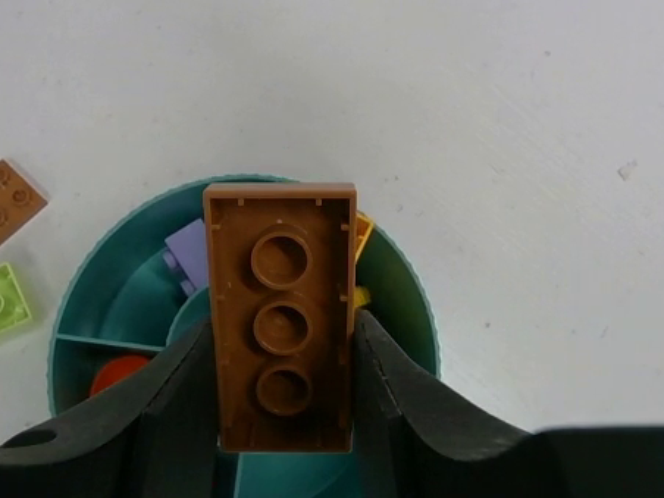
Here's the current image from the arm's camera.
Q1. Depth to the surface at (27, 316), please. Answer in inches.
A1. 10.8 in

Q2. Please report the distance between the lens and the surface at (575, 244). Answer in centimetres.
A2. 36.6 cm

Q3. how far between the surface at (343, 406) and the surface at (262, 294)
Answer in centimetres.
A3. 3.3 cm

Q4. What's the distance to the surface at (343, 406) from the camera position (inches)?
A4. 5.4 in

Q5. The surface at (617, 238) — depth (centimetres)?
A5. 37.4 cm

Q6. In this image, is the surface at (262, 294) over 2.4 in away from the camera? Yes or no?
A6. Yes

